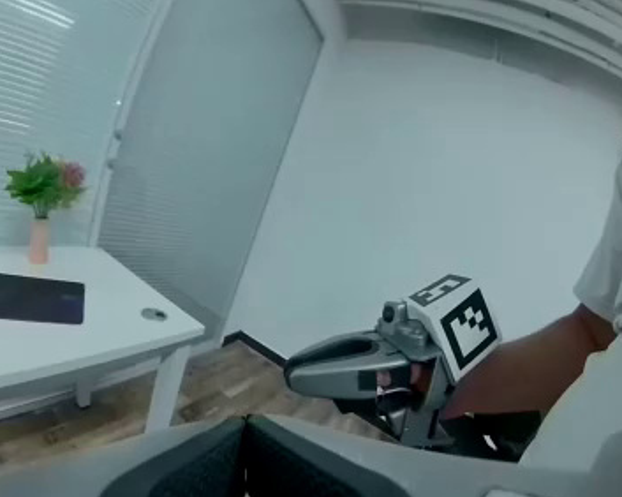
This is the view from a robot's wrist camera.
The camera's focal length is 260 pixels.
**Question:** Check which of the surface at (97, 362) and the surface at (198, 67) is farther from the camera.
**Answer:** surface at (198, 67)

**Question:** At what distance from the camera does the surface at (76, 207) appear? (Unit: feet) Just the number.
**Answer:** 2.4

**Question:** dist the surface at (485, 207) to the surface at (291, 161)? (Unit: feet) Just the number.
**Answer:** 4.2

**Question:** Work out how far the surface at (485, 207) is from the camera's viewpoint. (Unit: feet) Just the number.
**Answer:** 5.3

**Question:** Is the surface at (450, 244) less than 10 ft away from where the picture was taken? Yes or no?
**Answer:** Yes

**Question:** What depth does the camera see the surface at (291, 161) at? (Unit: feet) Just the number.
**Answer:** 6.0

